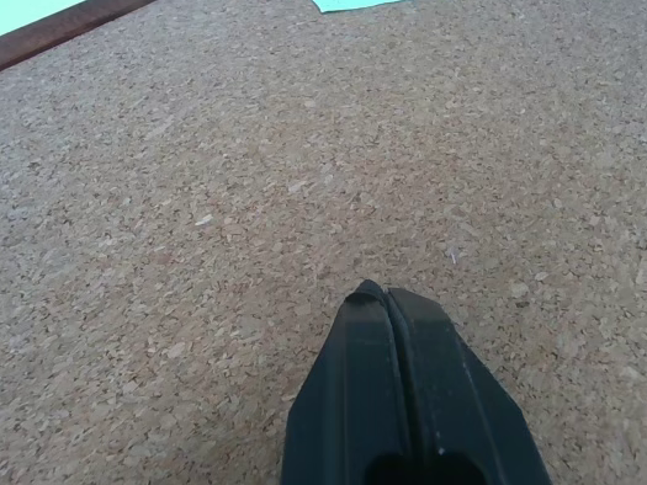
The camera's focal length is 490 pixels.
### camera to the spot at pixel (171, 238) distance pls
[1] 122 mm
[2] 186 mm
[1]

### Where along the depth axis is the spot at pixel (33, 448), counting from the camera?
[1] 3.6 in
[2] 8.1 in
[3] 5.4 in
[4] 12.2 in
[1]

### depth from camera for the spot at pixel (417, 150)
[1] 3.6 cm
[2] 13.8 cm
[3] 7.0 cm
[2]

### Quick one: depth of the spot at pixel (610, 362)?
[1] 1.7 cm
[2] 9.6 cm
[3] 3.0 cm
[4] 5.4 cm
[2]

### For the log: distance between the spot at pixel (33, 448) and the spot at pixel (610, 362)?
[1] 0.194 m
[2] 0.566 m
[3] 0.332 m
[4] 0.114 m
[4]

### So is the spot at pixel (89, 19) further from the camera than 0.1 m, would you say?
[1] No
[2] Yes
[2]

